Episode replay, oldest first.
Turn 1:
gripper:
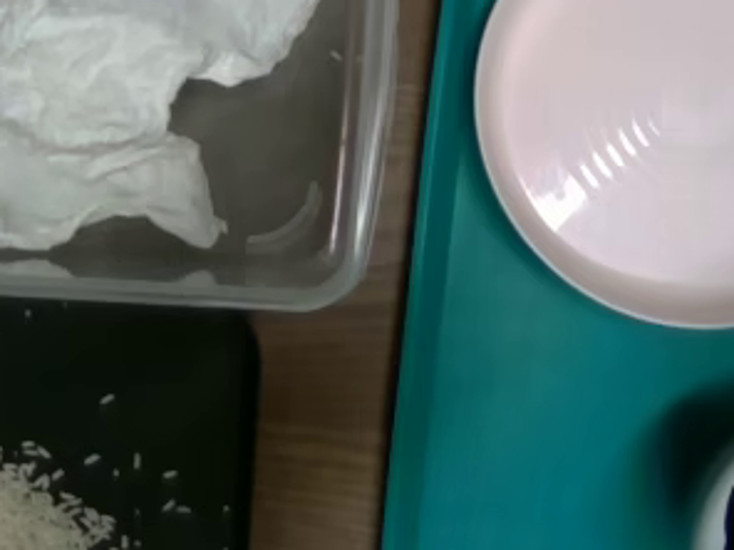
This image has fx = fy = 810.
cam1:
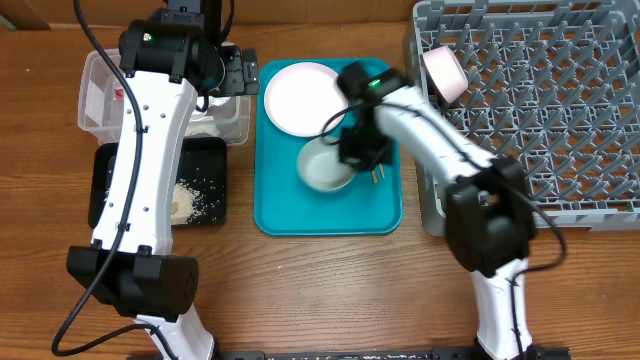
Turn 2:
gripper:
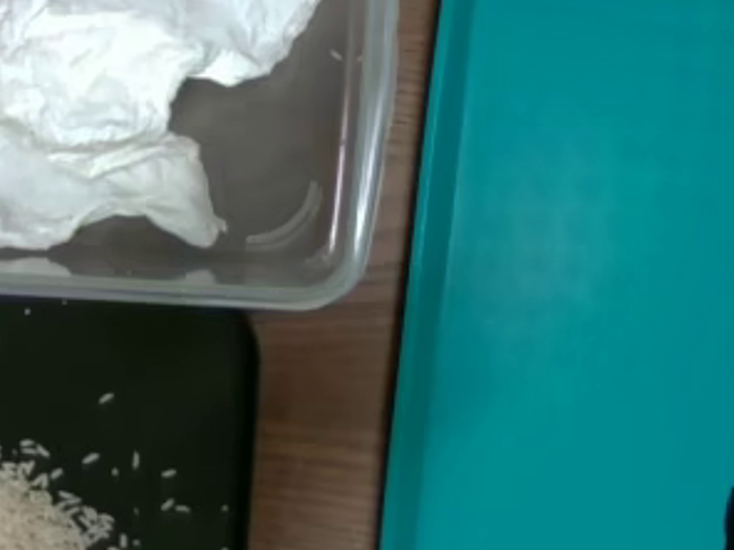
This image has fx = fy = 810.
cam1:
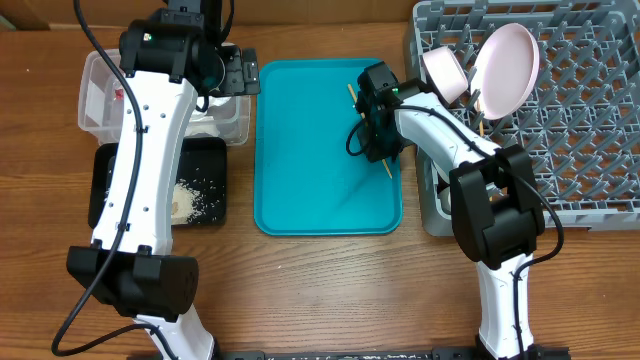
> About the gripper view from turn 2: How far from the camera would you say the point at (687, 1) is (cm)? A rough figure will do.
approximately 35 cm
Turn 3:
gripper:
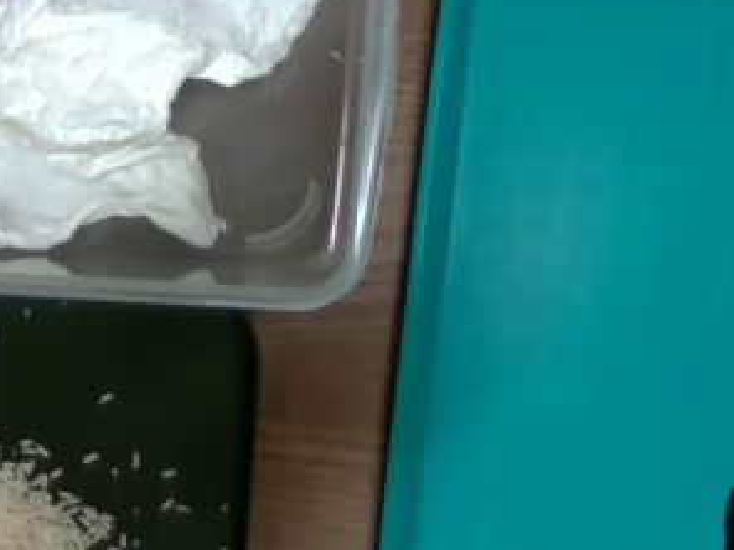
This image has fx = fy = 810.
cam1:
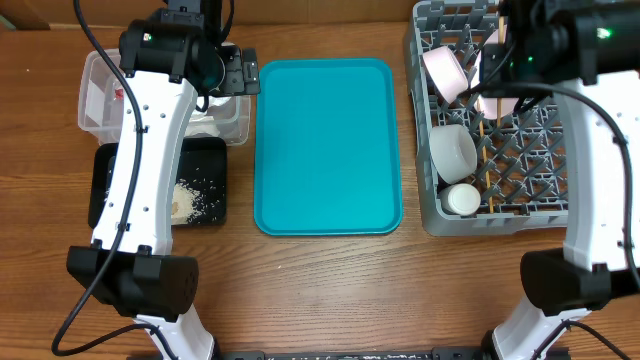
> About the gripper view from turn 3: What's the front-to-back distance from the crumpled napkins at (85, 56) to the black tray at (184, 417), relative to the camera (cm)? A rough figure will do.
approximately 5 cm
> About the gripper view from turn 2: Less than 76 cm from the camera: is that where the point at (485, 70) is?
yes
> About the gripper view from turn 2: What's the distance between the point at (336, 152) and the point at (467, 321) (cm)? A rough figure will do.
approximately 9 cm
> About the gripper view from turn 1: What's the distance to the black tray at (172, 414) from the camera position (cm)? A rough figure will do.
approximately 35 cm
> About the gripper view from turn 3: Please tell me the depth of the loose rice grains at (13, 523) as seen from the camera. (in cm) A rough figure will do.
approximately 35 cm
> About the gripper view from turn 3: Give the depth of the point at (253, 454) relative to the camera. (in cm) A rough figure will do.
approximately 35 cm
